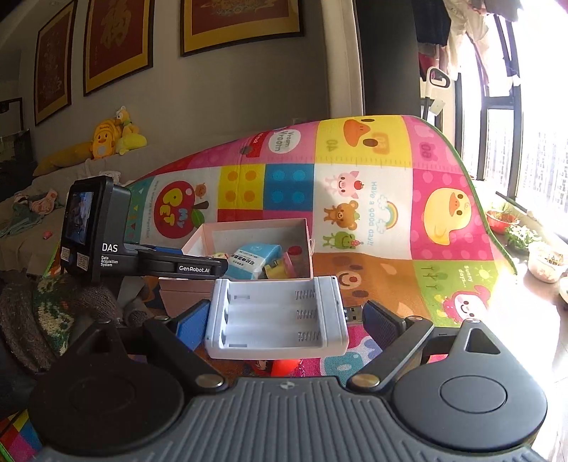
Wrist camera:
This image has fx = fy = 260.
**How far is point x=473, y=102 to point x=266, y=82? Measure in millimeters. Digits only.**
2728

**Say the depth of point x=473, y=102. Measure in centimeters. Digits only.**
229

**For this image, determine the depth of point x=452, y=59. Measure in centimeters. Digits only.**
148

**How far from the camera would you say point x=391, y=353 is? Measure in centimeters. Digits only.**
7

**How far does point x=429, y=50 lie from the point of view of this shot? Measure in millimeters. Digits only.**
1536

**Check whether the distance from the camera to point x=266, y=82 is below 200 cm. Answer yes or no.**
Yes.

